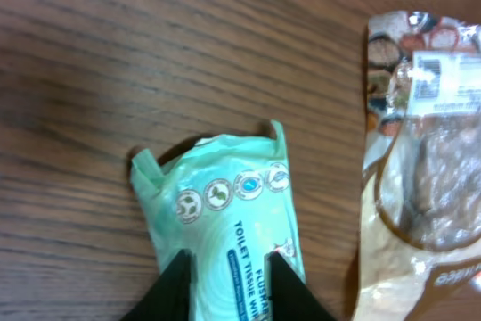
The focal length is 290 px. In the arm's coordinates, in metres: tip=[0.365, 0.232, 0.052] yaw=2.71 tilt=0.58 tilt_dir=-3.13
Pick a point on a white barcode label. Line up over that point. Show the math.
White barcode label: at (451, 74)
Going straight down, the gripper lands at: (214, 243)
Offset right in the picture ≈ 0.170 m
Offset up in the picture ≈ 0.072 m
Picture right, in the arm's axes = (cos(yaw), sin(yaw)) = (cos(2.71), sin(2.71)) = (-0.908, 0.418)
Picture up, in the arm's axes = (-sin(yaw), cos(yaw)) = (-0.418, -0.908)
Move = offset right × picture right + offset up × picture up = 0.170 × (-0.908, 0.418) + 0.072 × (-0.418, -0.908) = (-0.184, 0.006) m
New position = tip + move = (0.365, 0.232) + (-0.184, 0.006) = (0.181, 0.238) m
Length of the move = √((-0.184)² + 0.006²) = 0.184 m
Lined up before the move (within 0.02 m)? 0.184 ≥ 0.02, so no
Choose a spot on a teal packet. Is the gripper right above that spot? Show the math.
Teal packet: at (216, 196)
Going straight down, the gripper lands at: (214, 243)
Offset right in the picture ≈ 0.005 m
Offset up in the picture ≈ 0.016 m
Picture right, in the arm's axes = (cos(yaw), sin(yaw)) = (cos(2.71), sin(2.71)) = (-0.908, 0.418)
Picture up, in the arm's axes = (-sin(yaw), cos(yaw)) = (-0.418, -0.908)
Move = offset right × picture right + offset up × picture up = 0.005 × (-0.908, 0.418) + 0.016 × (-0.418, -0.908) = (-0.011, -0.012) m
New position = tip + move = (0.365, 0.232) + (-0.011, -0.012) = (0.354, 0.220) m
Length of the move = √((-0.011)² + (-0.012)²) = 0.016 m
Lined up (within 0.02 m)? 0.016 < 0.02, so yes
